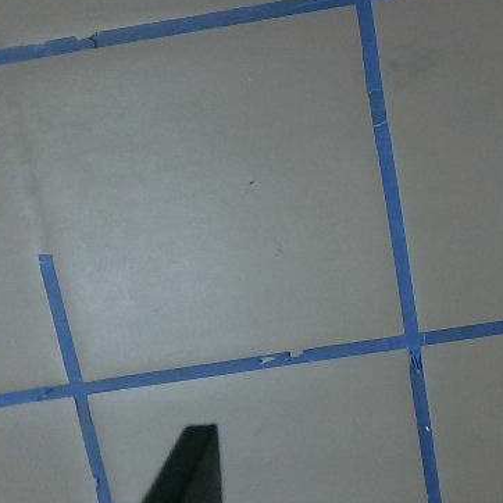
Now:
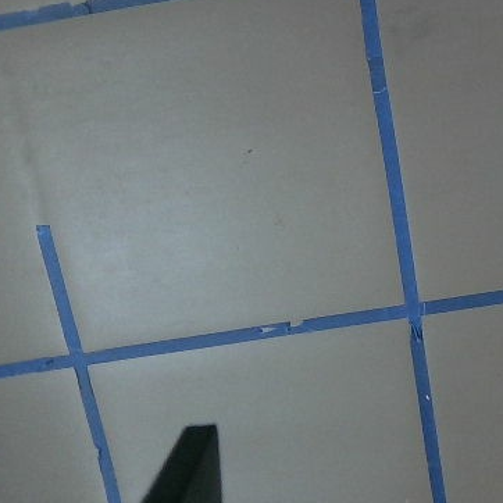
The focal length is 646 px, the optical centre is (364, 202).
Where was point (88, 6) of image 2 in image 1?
[93, 40]
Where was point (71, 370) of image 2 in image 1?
[71, 399]
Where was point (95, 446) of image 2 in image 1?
[93, 477]
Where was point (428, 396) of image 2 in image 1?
[428, 427]
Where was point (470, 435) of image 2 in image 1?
[470, 467]
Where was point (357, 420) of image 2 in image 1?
[357, 451]
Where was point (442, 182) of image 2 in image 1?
[442, 214]
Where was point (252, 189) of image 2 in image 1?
[253, 220]
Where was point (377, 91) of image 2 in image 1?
[377, 123]
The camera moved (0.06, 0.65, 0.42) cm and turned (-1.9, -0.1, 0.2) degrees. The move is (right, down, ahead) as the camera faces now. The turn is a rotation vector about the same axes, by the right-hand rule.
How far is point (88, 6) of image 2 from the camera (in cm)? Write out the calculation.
Match in image 1: (93, 40)
Lens distortion: small
With the camera's turn undone = (93, 40) rotated by (1.9, 0.1, -0.2) degrees = (91, 18)
Parallax in y = 18 - 6 = 12 px
Pixels from centre = 18 - 202 = -184 px
Depth = (focal length * move down - pixels from centre * move ahead) / parallax = (646 * 0.65 - (-184) * 0.42) / 12 = (419.9 - (-77.28)) / 12 = 497.18 / 12 = 41.4 cm
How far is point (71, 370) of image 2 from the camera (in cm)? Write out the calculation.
Match in image 1: (71, 399)
Lens distortion: small
With the camera's turn undone = (71, 399) rotated by (1.9, 0.1, -0.2) degrees = (76, 377)
Parallax in y = 377 - 370 = 7 px, too small to triangulate
Estimated depth ≈ 47.4 cm
